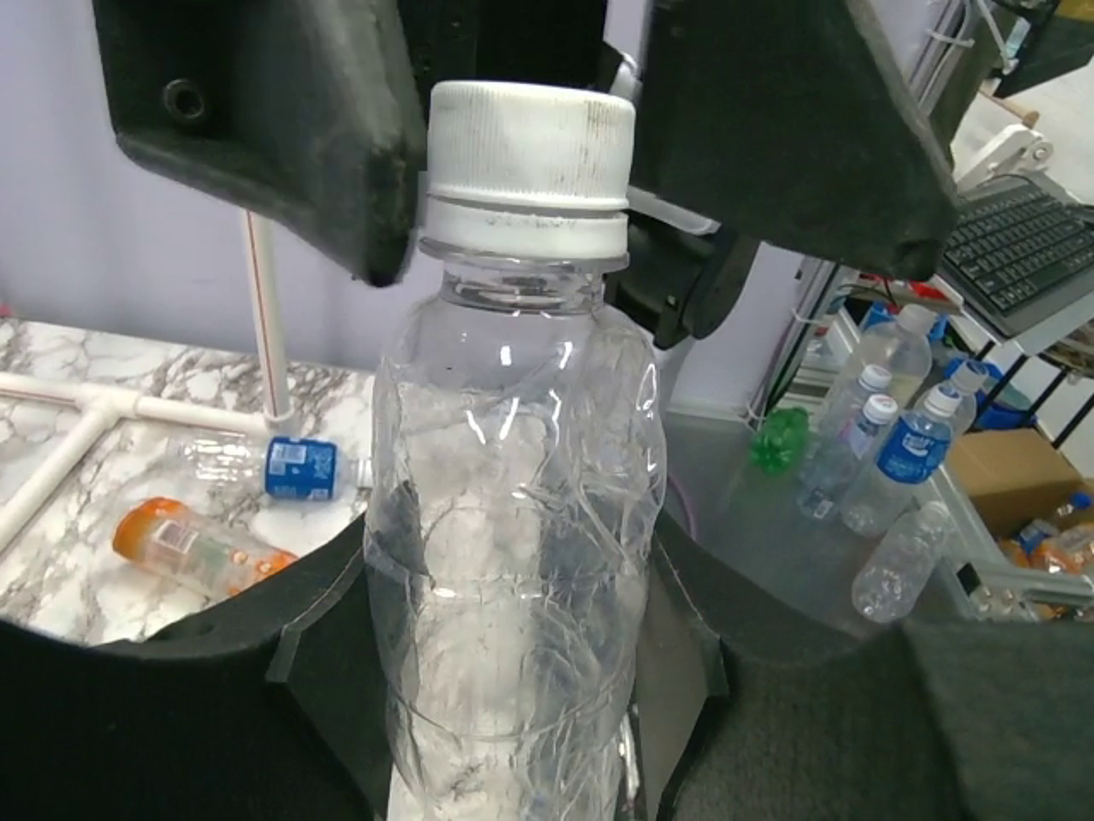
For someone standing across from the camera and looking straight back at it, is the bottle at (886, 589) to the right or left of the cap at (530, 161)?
Left
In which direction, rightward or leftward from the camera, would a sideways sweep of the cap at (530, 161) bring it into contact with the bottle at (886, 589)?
Rightward
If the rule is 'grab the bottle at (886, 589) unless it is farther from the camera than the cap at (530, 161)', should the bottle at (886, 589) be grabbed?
No
